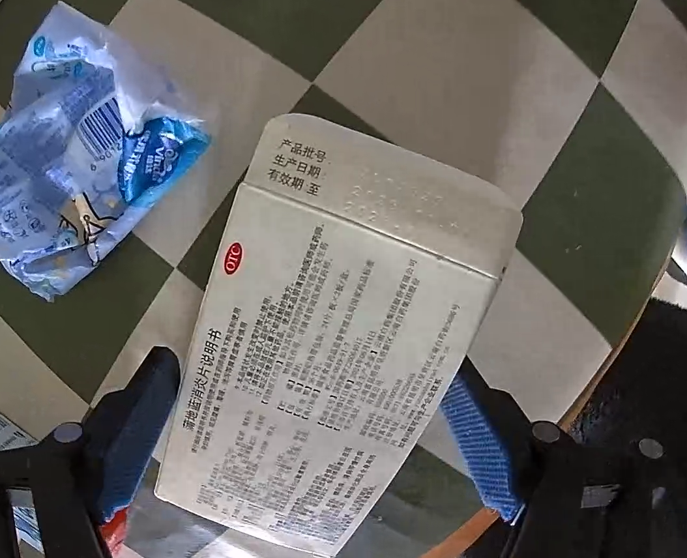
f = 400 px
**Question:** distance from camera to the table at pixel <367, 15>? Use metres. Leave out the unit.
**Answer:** 0.103

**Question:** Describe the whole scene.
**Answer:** A flat surface with a dark green and beige checkered pattern holds a pale box covered in Chinese print and a crumpled blue and white plastic package. Two black gripper fingers with blue ribbed pads reach in from the bottom on either side of the box. The curved edge of the surface and a dark area beyond it are visible at the right.

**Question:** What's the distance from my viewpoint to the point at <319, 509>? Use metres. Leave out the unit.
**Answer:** 0.116

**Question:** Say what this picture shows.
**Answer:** A gripper with blue ribbed pads is positioned around a pale medicine box printed with Chinese text, with a crumpled blue and white plastic wrapper nearby on a checkered surface.

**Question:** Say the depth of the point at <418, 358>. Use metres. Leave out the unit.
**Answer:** 0.104

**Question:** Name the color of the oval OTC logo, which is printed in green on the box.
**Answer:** The OTC logo is red, not green.

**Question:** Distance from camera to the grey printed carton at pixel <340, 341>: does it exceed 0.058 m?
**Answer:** yes

